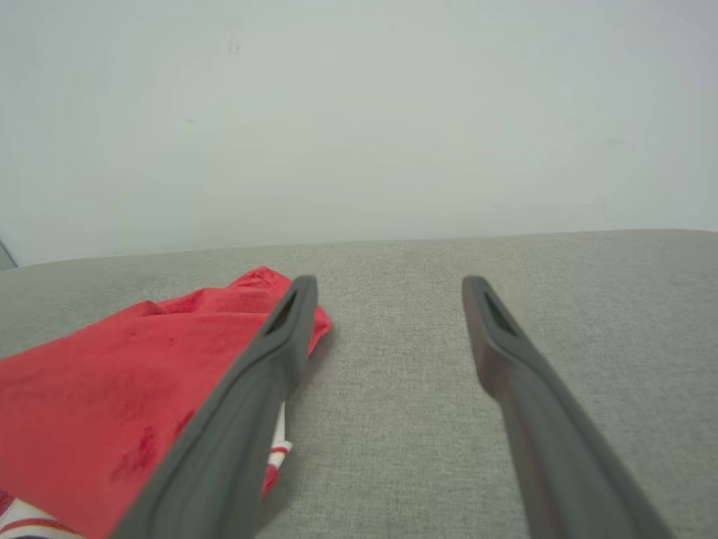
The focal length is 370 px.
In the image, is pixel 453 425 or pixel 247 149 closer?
pixel 453 425

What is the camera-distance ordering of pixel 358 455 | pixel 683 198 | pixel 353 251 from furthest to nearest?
pixel 683 198
pixel 353 251
pixel 358 455

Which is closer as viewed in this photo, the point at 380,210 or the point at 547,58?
the point at 547,58

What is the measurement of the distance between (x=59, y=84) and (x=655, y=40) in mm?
909

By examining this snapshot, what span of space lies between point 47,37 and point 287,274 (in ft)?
1.94

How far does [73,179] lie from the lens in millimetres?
713

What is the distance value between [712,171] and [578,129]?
0.22 m

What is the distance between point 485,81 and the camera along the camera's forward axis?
50.1cm

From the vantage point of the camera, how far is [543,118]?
1.668 ft

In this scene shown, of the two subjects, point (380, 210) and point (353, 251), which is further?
point (380, 210)

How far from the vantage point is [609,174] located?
0.53 meters

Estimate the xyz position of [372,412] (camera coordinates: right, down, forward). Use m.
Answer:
(0.009, 0.091, 0.233)

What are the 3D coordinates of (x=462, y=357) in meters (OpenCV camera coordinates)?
(0.074, 0.063, 0.258)

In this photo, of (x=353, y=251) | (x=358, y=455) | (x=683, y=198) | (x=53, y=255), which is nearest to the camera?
(x=358, y=455)

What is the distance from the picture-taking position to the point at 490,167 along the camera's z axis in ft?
1.82

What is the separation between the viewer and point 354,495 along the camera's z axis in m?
0.19

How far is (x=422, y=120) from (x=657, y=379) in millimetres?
448

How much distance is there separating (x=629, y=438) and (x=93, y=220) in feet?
2.96

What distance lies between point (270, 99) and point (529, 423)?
60.6 centimetres

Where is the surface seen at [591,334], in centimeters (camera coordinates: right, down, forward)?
(17.4, 4.8, 26.1)

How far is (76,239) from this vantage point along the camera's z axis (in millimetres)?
788

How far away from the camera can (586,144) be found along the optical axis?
514mm

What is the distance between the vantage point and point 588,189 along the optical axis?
0.54m
